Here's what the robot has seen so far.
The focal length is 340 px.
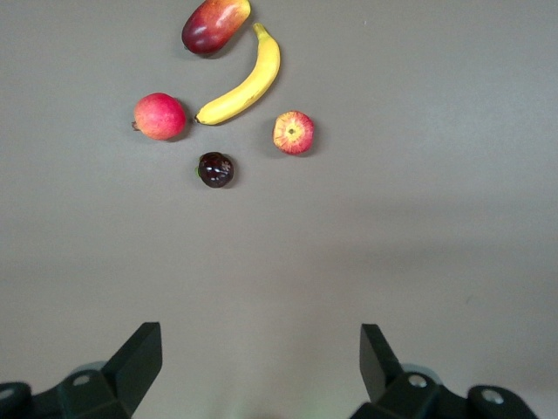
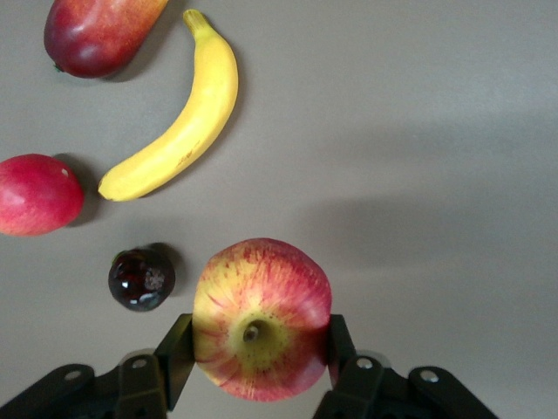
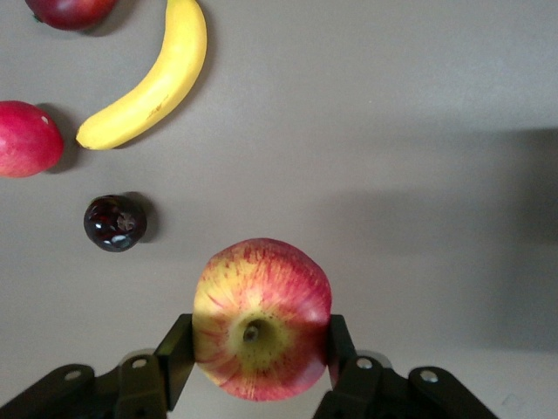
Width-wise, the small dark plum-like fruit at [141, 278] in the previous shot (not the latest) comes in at 59 mm.
